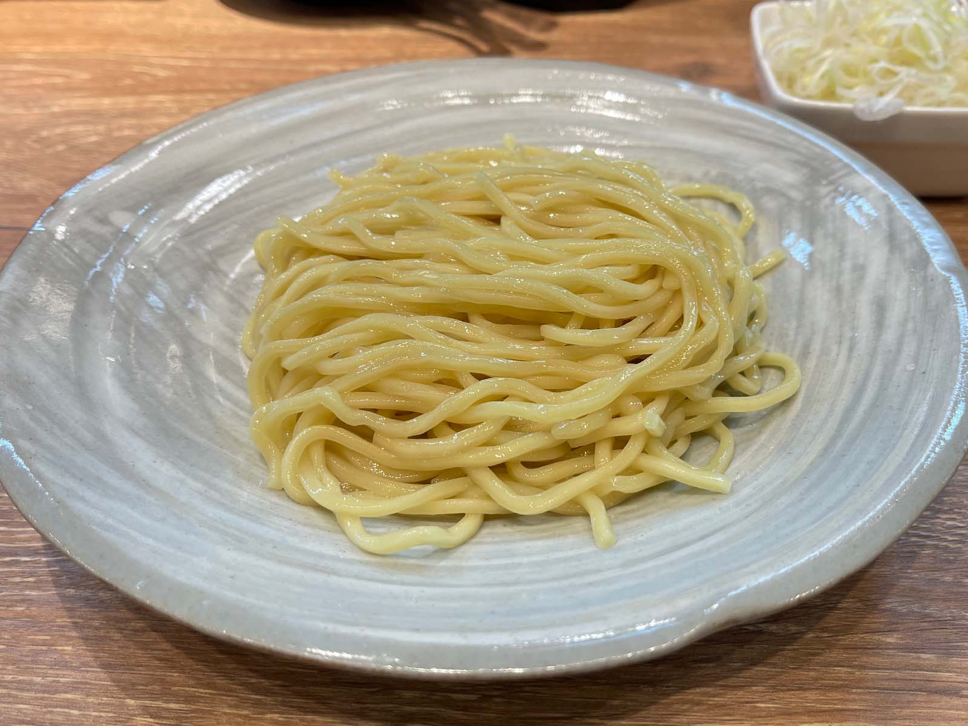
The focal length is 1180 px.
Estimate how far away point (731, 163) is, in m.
0.399
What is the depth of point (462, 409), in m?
0.316
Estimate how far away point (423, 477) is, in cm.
32.3
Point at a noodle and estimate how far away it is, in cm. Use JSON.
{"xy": [501, 341], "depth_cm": 32.9}
